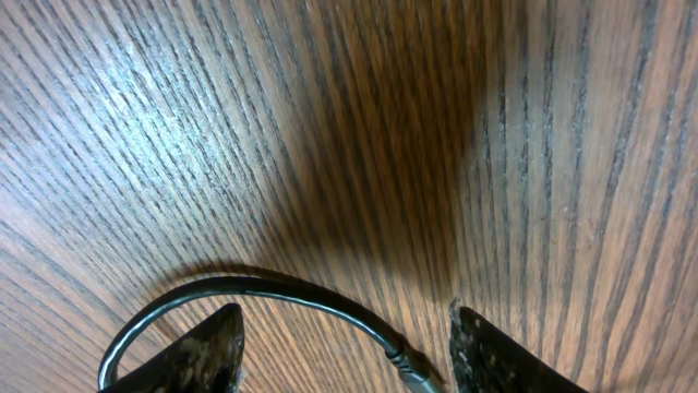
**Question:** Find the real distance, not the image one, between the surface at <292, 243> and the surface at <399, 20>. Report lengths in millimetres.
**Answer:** 60

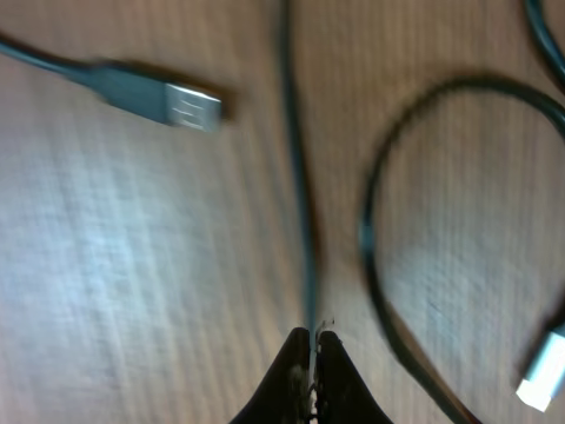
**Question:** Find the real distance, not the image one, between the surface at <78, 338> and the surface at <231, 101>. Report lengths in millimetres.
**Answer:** 104

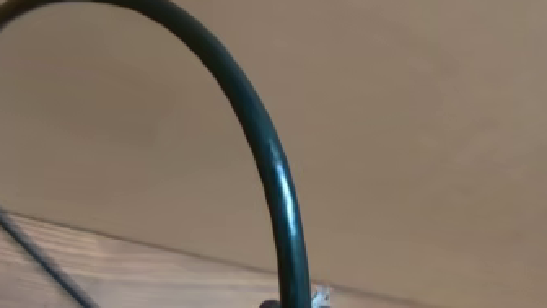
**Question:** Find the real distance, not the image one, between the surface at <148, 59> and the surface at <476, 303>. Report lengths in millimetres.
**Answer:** 520

